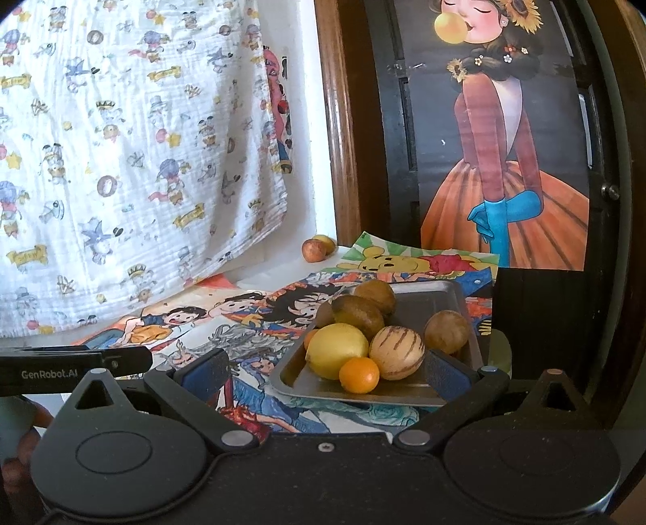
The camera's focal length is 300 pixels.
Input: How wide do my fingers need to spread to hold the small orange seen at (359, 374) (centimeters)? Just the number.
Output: 3.4
